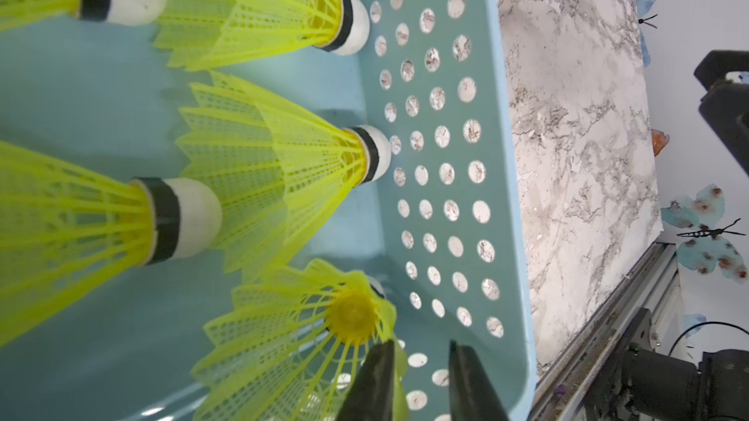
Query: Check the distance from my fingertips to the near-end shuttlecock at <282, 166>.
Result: 7.4cm
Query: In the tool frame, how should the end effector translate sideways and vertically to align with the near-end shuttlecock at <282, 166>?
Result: 4.8cm to the left, then 3.8cm up
